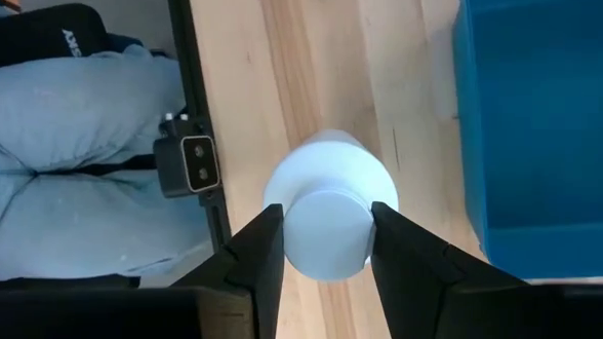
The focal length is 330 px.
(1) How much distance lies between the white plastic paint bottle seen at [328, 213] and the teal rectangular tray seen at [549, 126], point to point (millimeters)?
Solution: 230 millimetres.
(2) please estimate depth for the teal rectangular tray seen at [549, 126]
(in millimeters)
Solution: 240 millimetres.
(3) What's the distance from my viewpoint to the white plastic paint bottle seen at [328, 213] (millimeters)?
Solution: 94 millimetres.
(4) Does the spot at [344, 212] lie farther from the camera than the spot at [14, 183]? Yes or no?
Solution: No.
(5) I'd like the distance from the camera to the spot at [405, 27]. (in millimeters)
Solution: 253 millimetres.
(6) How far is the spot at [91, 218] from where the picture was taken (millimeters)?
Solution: 615 millimetres.
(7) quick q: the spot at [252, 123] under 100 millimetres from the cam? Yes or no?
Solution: No.
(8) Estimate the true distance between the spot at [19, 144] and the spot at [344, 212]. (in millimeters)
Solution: 701 millimetres.
